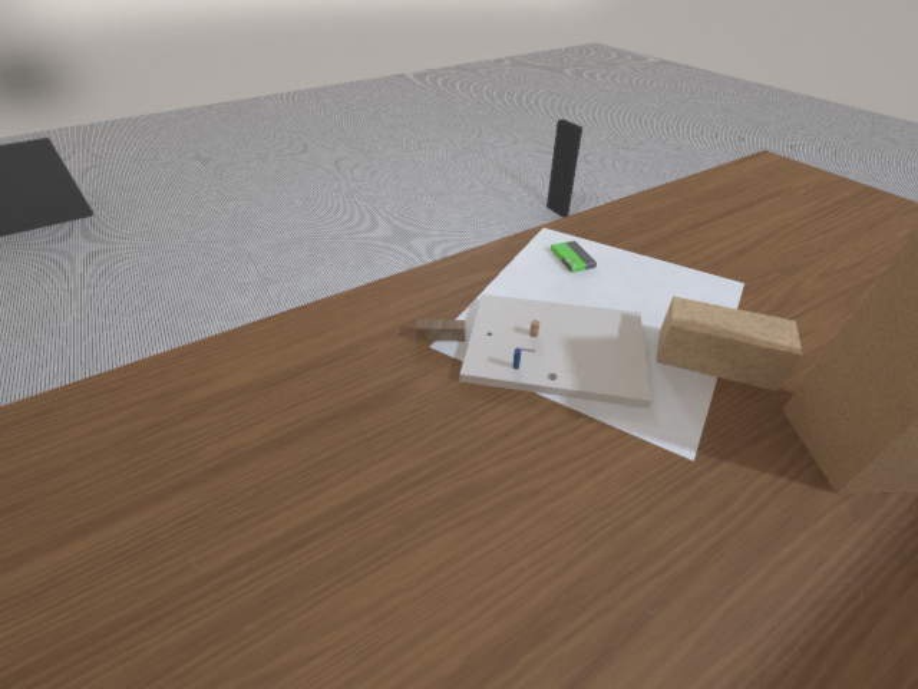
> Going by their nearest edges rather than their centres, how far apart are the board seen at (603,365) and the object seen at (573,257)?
83 mm
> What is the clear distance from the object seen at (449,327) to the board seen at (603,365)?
6 mm
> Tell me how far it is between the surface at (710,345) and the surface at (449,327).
268 mm
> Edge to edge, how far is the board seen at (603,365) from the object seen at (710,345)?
13 mm
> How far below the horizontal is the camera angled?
43°
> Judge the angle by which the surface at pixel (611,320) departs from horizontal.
0°
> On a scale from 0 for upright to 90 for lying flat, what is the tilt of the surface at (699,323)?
89°
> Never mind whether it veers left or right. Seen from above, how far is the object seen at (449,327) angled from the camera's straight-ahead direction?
88°
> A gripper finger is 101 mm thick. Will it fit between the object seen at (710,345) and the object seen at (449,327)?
yes
